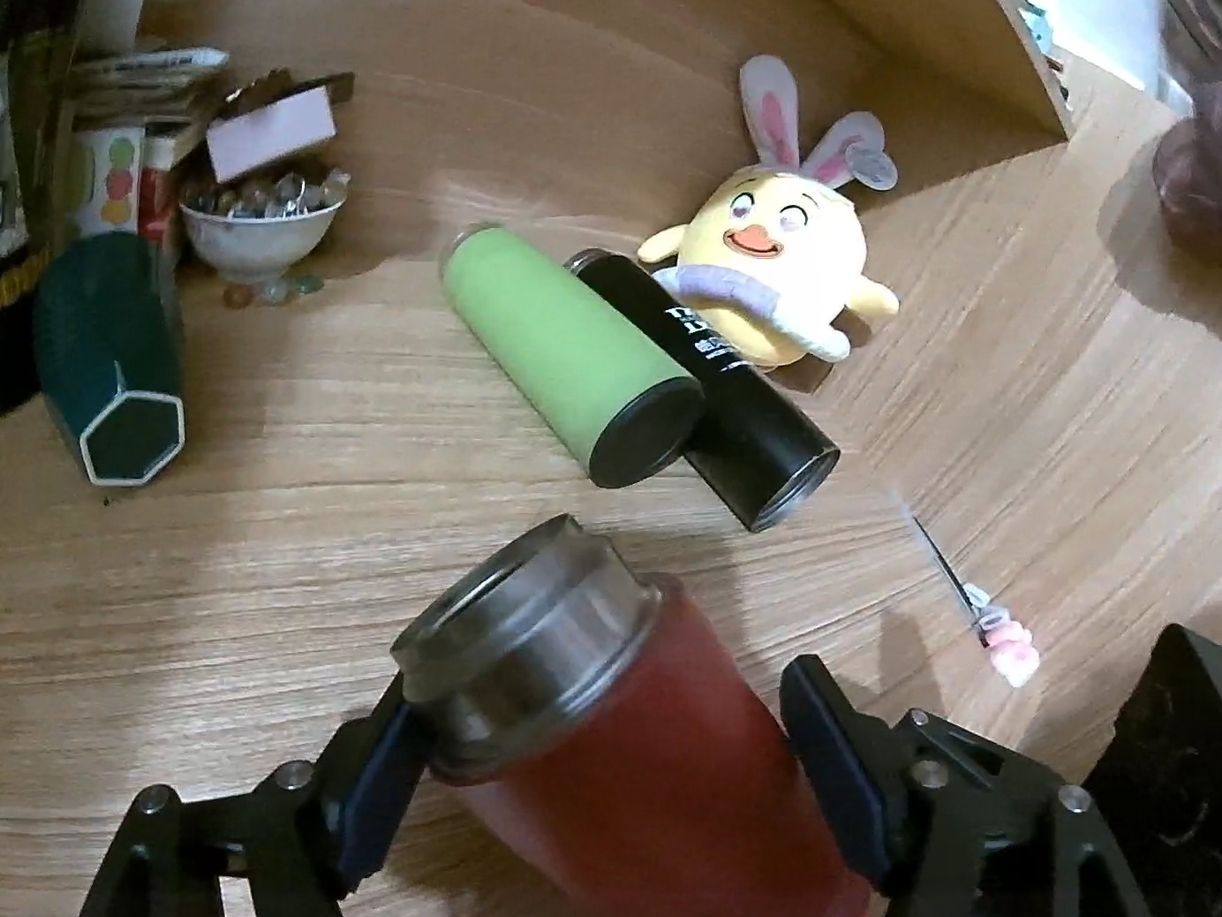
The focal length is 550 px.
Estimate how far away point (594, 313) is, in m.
0.246
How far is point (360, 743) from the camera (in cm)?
8.3
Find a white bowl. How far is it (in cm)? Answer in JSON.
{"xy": [245, 249], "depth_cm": 21.7}
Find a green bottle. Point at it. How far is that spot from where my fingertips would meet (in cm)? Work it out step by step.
Where the fingertips would meet: at (613, 667), depth ≈ 13.1 cm
Green bottle: at (613, 397), depth ≈ 22.1 cm
Ahead = object depth - fingertip depth = 22.1 - 13.1 = 9.0 cm
Right of the fingertips ≈ 0.0 cm
Down from the fingertips ≈ -8.8 cm
Total distance = sqrt(ahead^2 + right^2 + down^2) = sqrt(9.0^2 + 0.0^2 + (-8.8)^2) = 12.6 cm
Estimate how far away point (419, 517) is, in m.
0.201
